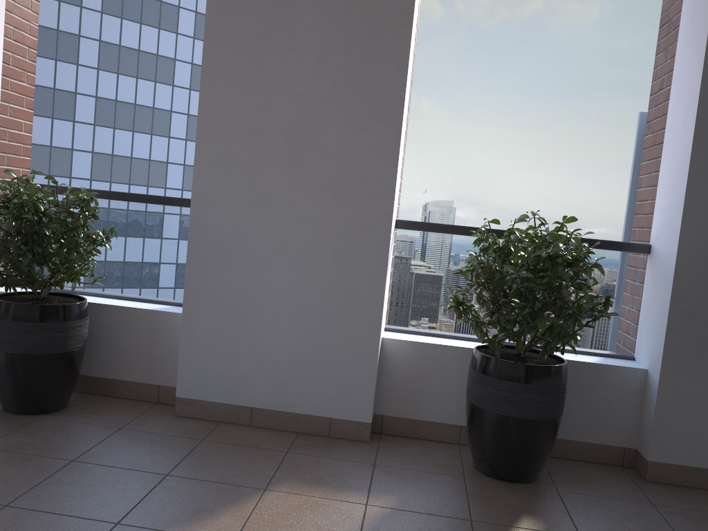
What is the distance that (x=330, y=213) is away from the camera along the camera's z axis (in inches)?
116

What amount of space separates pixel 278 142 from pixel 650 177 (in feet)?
6.38

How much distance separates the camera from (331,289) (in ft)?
9.76

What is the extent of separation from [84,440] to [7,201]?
120cm

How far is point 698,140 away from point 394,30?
4.79 ft

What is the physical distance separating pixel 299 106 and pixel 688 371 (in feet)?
7.20

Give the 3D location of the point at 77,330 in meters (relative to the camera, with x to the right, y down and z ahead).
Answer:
(-1.34, 0.31, 2.97)

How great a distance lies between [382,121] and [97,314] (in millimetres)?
1821

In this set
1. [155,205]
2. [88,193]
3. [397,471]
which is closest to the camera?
[397,471]

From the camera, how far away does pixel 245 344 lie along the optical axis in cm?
304

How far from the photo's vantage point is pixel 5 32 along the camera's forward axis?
347 cm

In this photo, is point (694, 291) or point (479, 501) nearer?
point (479, 501)

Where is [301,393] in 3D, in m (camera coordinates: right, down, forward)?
(-0.26, 0.63, 3.03)

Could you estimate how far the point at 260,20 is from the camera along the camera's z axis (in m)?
2.93

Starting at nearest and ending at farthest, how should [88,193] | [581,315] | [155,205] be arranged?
[581,315] < [88,193] < [155,205]

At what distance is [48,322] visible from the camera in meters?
2.85

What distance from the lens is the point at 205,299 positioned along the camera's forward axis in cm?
305

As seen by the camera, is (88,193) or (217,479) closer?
(217,479)

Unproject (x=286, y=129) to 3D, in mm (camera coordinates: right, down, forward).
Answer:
(-324, -654, 2950)

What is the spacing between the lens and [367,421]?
3.00 m

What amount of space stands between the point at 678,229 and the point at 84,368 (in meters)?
3.07

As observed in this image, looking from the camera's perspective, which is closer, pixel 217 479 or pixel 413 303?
pixel 217 479

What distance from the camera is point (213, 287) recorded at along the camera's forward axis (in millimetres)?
3044
